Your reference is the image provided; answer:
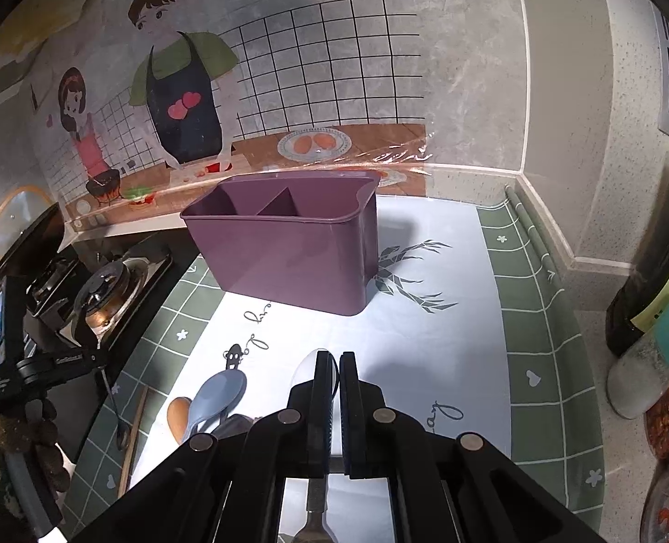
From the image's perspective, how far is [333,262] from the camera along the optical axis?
0.23m

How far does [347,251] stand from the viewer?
216mm

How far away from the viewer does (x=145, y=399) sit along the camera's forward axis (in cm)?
21.8

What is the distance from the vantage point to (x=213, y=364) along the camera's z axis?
24.6 cm

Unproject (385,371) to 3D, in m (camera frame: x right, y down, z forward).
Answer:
(0.041, 0.080, 0.216)

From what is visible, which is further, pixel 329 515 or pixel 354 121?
pixel 354 121

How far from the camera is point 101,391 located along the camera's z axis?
22.3 cm

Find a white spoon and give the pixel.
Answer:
(310, 368)

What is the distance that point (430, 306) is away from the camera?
0.26 metres

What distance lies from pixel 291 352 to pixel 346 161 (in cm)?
29.4

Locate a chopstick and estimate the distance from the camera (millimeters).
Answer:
(134, 430), 190 millimeters

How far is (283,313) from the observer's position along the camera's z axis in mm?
283

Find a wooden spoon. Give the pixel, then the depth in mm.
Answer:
(178,417), 200 mm

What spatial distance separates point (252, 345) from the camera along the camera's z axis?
258 millimetres

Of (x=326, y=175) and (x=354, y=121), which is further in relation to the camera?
(x=354, y=121)

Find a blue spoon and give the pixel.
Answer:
[218, 395]

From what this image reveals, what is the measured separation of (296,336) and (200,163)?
401 mm

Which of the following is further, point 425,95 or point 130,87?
point 130,87

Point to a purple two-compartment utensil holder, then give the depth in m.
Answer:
(286, 246), 0.230 m

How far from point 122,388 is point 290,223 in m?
0.26

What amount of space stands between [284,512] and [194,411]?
0.12 meters

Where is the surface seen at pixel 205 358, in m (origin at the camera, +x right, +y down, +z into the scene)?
(-0.129, 0.086, 0.253)
